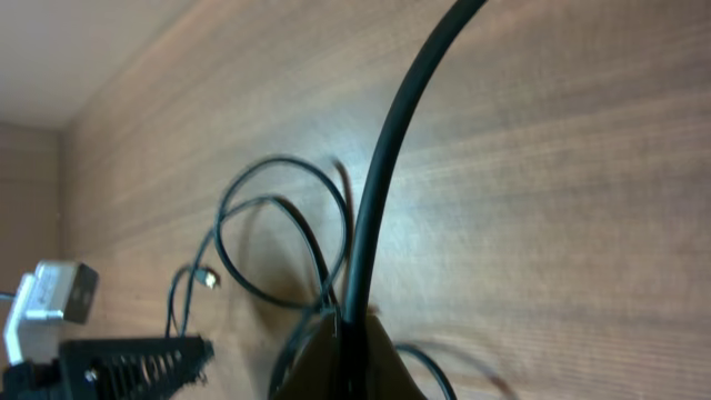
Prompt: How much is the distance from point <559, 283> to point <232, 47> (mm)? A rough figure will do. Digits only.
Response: 345

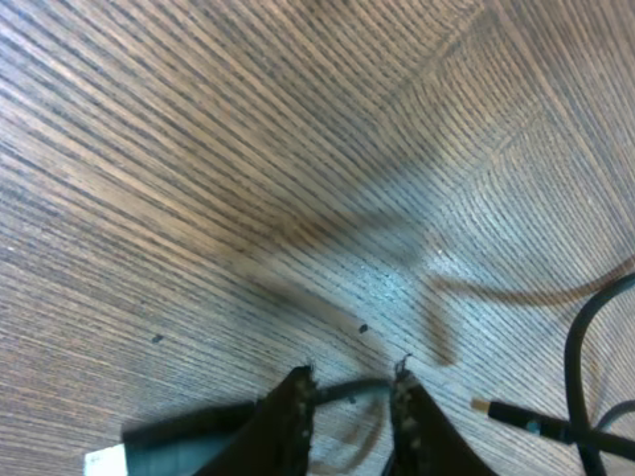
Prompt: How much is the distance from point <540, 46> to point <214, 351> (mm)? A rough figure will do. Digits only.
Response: 125

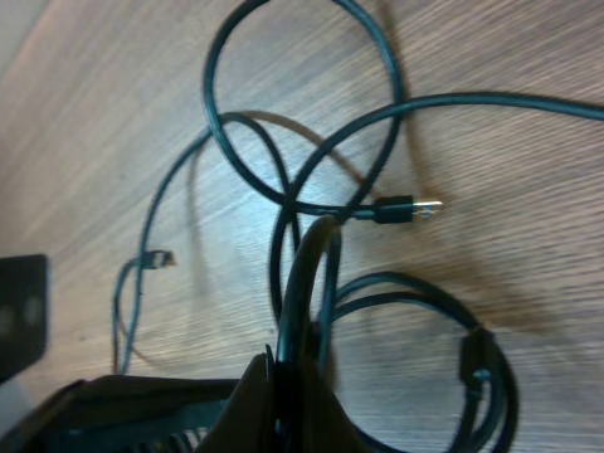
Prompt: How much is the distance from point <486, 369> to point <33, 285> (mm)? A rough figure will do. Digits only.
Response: 191

